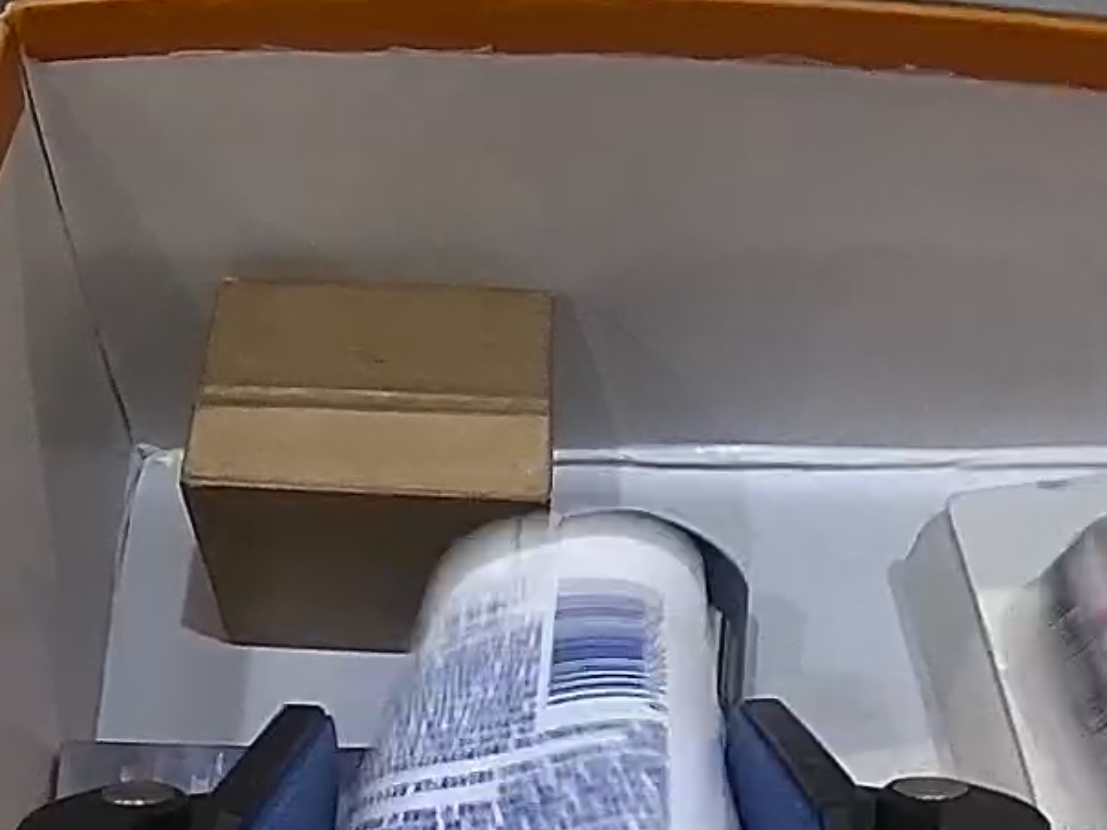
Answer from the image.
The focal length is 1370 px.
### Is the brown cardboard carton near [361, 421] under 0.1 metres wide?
Yes.

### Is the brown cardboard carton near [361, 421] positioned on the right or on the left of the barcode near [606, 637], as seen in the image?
Left.

